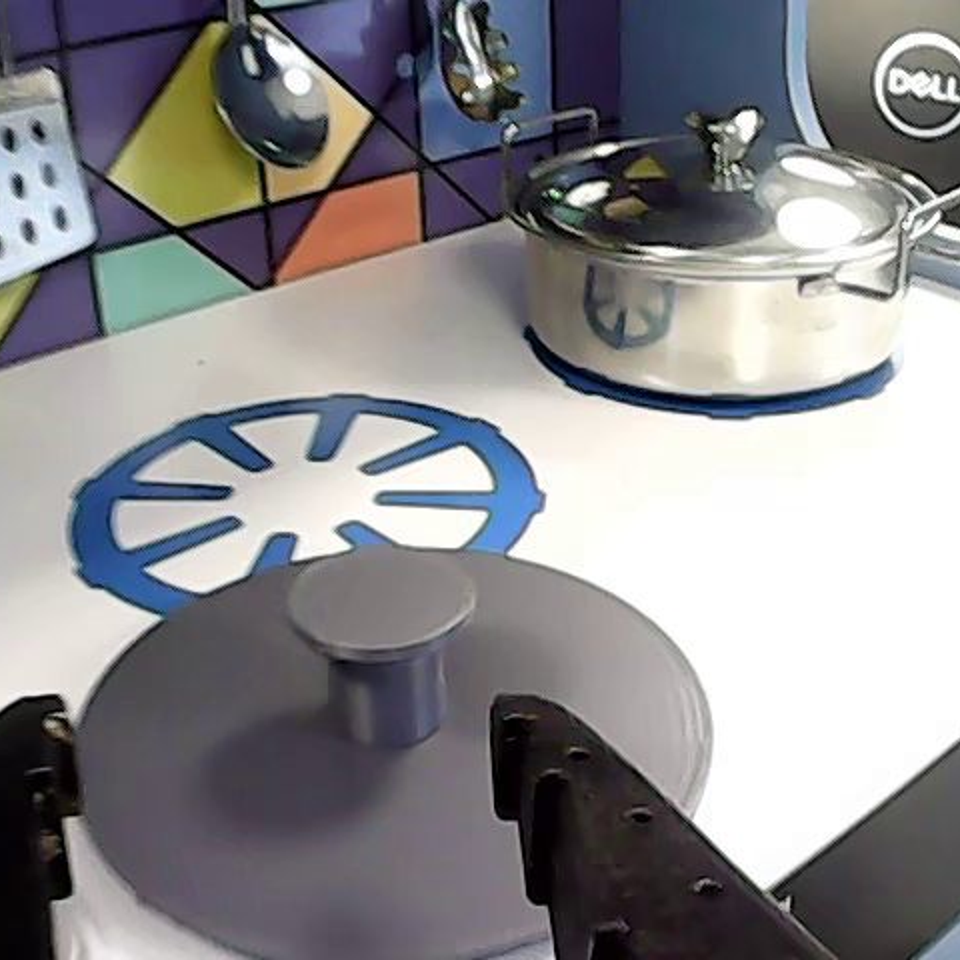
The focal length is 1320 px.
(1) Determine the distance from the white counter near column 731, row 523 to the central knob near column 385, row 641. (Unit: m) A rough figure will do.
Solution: Straight line: 0.10 m.
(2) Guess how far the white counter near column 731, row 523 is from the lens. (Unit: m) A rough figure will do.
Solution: Roughly 0.25 m from the viewpoint.
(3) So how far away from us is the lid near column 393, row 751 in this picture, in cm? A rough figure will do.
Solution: Roughly 19 cm.
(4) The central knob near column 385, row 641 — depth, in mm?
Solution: Roughly 179 mm from the viewpoint.
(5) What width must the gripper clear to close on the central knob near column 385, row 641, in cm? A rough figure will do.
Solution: I'd estimate 2 cm.
